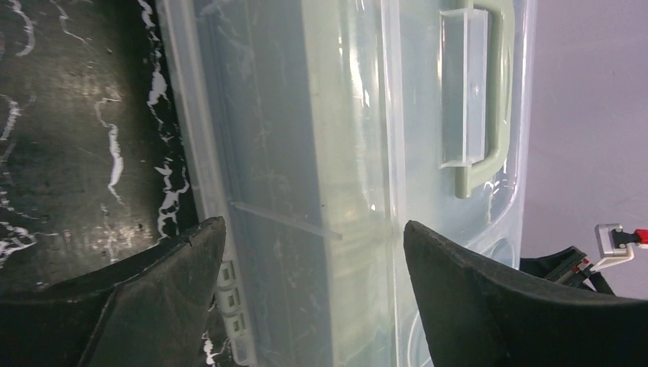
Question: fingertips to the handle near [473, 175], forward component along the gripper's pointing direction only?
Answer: 4.8 centimeters

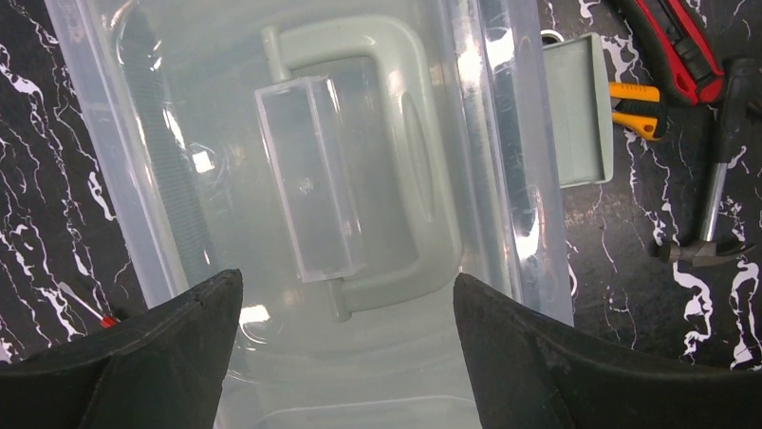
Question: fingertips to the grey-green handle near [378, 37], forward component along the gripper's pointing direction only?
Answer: 7.6 centimeters

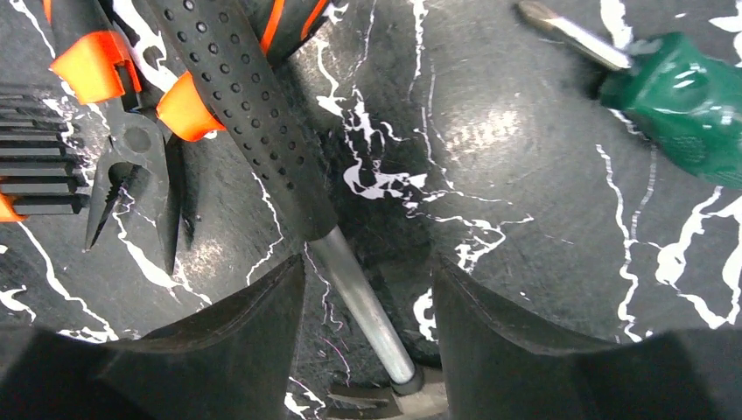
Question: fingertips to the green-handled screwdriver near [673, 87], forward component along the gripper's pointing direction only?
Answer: 1.4 centimeters

